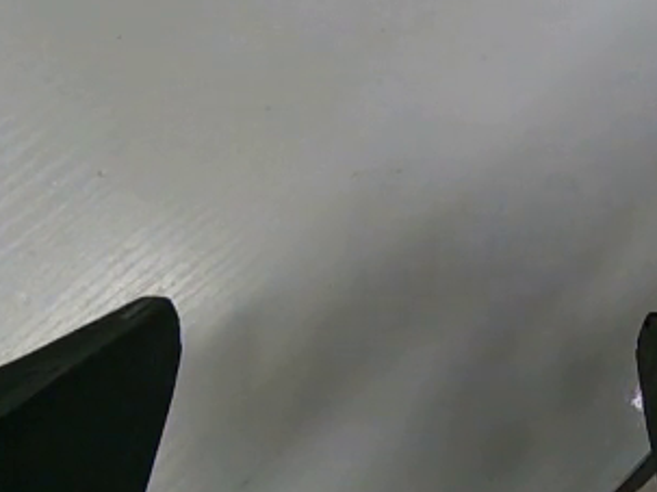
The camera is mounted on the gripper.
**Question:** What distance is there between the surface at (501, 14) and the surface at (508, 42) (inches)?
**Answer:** 0.3in.

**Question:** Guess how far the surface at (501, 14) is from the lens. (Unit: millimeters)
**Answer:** 248mm.

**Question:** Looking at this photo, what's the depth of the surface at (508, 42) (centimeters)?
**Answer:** 24.7cm.

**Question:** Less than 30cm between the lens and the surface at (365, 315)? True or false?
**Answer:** True.

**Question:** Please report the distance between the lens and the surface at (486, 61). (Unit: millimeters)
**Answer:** 246mm.

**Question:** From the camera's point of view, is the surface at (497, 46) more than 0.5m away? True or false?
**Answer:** False.

